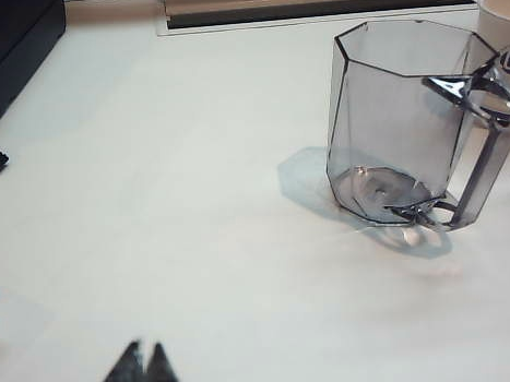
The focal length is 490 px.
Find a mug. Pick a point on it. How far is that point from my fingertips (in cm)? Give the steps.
Where the fingertips would meet: pixel (144, 363), depth ≈ 9.5 cm
Mug: pixel (410, 79), depth ≈ 23.5 cm
Forward = object depth - fingertip depth = 23.5 - 9.5 = 14.0 cm
Right of the fingertips ≈ 11.2 cm
Down from the fingertips ≈ -7.9 cm
Straight-line distance = √(forward² + right² + down²) = √(14.0² + 11.2² + (-7.9)²) = 19.6 cm
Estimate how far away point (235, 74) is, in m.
0.478
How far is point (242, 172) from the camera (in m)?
0.351
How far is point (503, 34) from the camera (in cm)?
33.6
